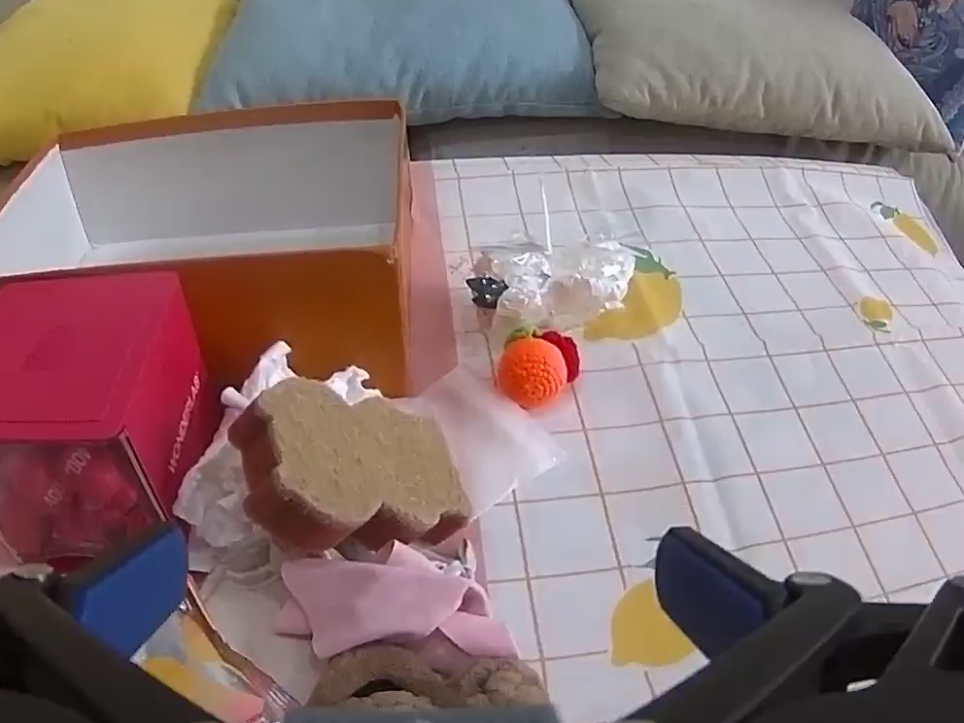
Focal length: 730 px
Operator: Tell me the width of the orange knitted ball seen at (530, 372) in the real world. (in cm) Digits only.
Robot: 4
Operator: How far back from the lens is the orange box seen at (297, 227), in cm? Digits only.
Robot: 59
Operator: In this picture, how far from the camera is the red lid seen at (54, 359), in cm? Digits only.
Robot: 32
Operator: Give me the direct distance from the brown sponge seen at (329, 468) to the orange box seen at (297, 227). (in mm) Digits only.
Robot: 325
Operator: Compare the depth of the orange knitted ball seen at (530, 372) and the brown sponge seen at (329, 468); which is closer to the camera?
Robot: brown sponge
